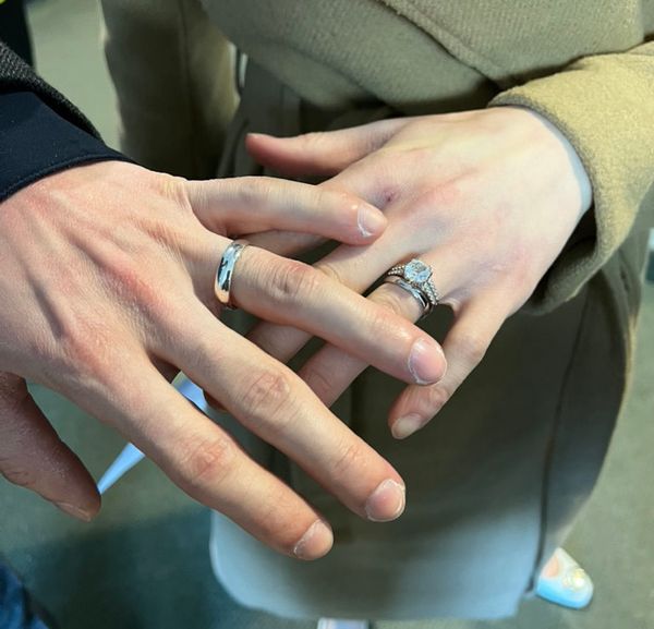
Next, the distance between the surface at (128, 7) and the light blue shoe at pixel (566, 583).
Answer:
I'd say 86.2 cm.
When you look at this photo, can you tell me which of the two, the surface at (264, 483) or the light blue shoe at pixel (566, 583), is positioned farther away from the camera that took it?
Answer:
the light blue shoe at pixel (566, 583)
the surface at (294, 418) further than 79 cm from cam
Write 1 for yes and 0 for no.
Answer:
0
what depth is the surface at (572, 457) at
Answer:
90.0 cm or so.
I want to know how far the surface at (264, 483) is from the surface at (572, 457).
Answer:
Straight line: 36.3 cm.
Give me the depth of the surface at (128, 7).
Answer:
It's about 83.7 cm away.
